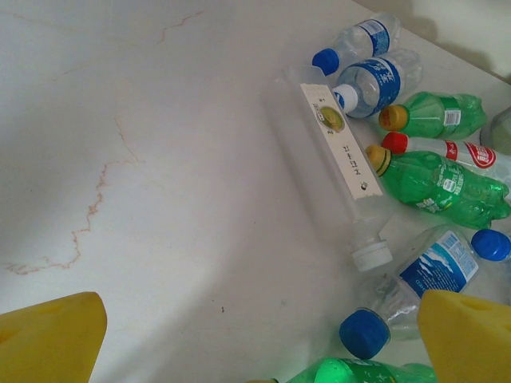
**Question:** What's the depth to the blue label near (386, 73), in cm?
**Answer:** Measured from the camera, the blue label near (386, 73) is 34.9 centimetres away.

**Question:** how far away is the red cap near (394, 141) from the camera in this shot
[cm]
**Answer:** Seen from the camera, the red cap near (394, 141) lies at a depth of 36.0 centimetres.

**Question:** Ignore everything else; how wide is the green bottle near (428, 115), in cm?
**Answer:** Side to side, the width of the green bottle near (428, 115) is about 5.4 centimetres.

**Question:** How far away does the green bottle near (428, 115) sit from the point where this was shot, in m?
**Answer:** The green bottle near (428, 115) lies at roughly 0.367 metres from the camera.

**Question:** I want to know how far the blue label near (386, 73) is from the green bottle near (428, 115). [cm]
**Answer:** Measured in 3D, the distance from the blue label near (386, 73) to the green bottle near (428, 115) is 7.3 centimetres.

